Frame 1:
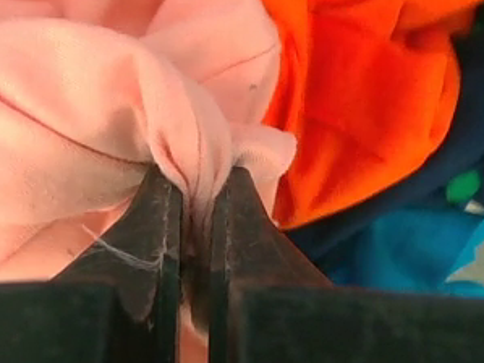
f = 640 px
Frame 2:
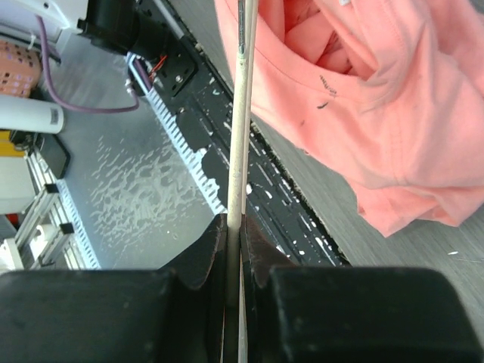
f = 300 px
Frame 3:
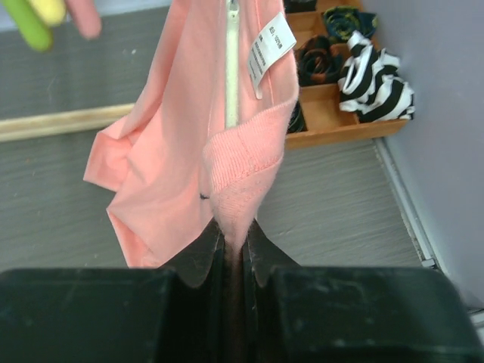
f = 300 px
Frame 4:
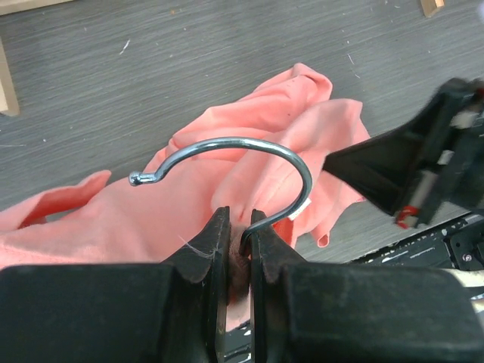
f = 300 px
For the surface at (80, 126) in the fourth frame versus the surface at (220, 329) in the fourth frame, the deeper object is the surface at (80, 126) in the fourth frame.
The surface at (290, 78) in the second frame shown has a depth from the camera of 0.283 m.
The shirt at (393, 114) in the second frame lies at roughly 0.250 m from the camera.
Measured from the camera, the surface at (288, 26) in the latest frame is 0.415 m away.
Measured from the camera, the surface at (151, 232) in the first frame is 0.101 m away.
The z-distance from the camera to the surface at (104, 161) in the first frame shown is 0.133 m.
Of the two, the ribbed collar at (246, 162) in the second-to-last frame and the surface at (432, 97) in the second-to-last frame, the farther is the surface at (432, 97) in the second-to-last frame.
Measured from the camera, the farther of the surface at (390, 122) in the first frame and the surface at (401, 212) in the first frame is the surface at (401, 212) in the first frame.
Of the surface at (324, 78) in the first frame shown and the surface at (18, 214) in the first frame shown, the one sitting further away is the surface at (324, 78) in the first frame shown.
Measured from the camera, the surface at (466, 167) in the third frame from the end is 0.237 m away.
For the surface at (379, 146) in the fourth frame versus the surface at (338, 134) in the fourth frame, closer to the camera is the surface at (379, 146) in the fourth frame.
